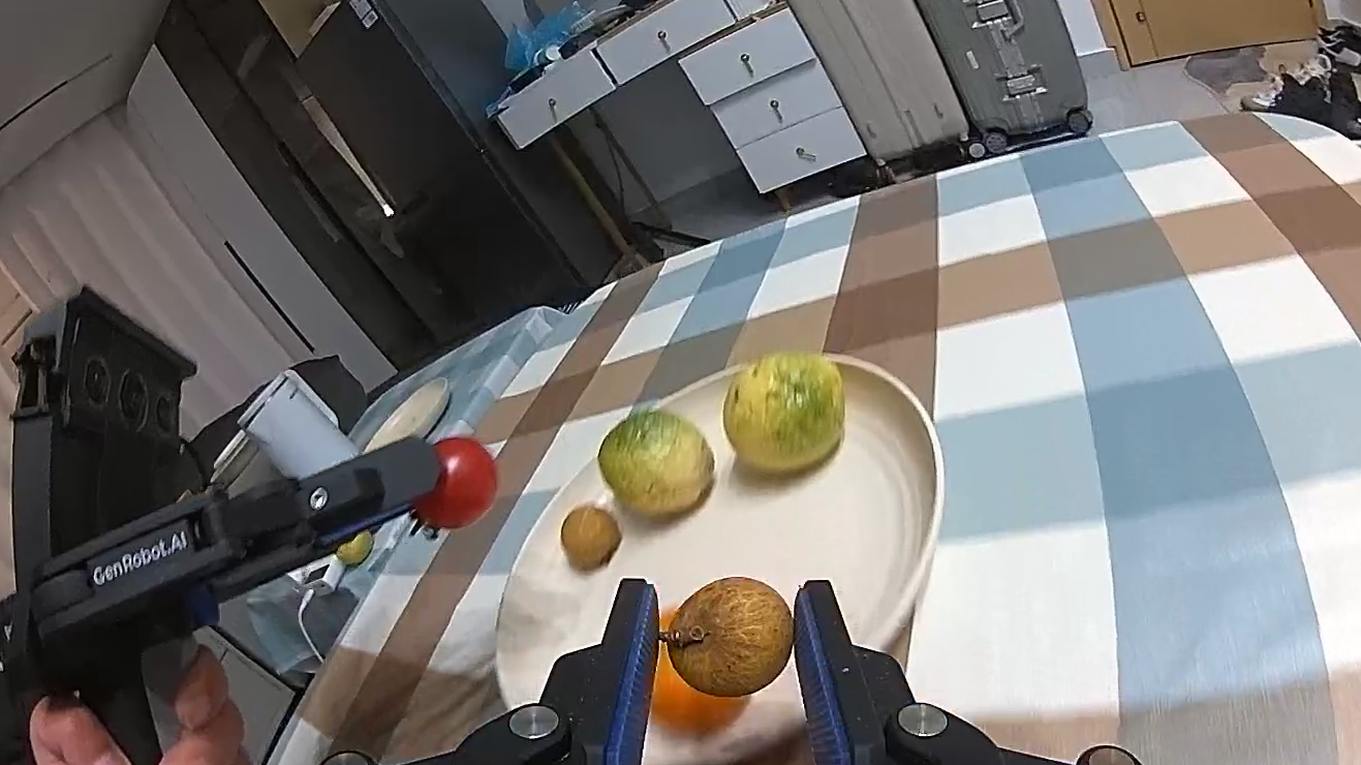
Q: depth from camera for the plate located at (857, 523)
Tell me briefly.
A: The plate located at (857, 523) is at a depth of 23.3 cm.
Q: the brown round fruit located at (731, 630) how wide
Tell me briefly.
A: The physical width of the brown round fruit located at (731, 630) comes out to 2.6 cm.
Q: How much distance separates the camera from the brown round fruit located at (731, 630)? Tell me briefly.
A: The brown round fruit located at (731, 630) has a depth from the camera of 12.0 cm.
